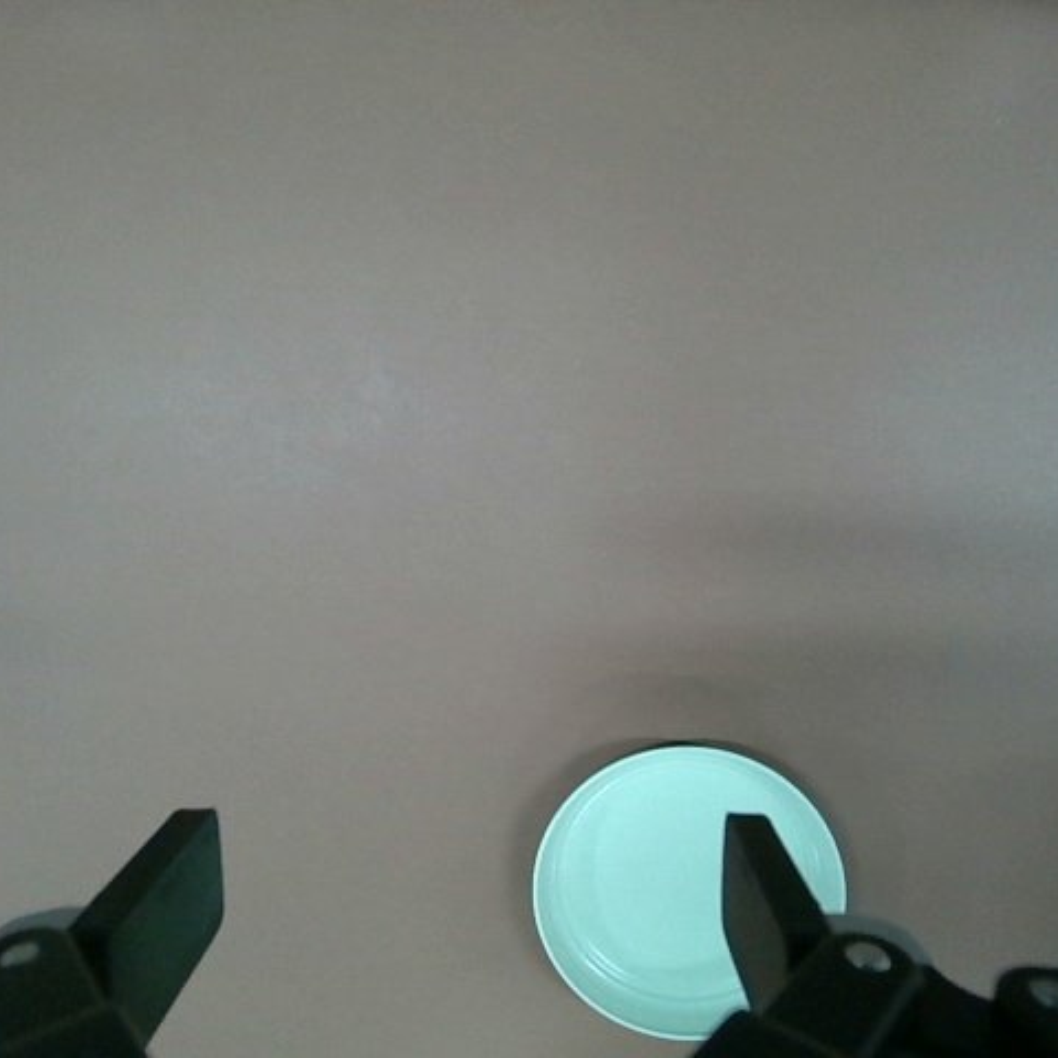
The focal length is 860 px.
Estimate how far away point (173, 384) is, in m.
0.537
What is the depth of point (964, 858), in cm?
54.2
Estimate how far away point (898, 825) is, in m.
0.542
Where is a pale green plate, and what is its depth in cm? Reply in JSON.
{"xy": [629, 871], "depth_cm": 54.6}
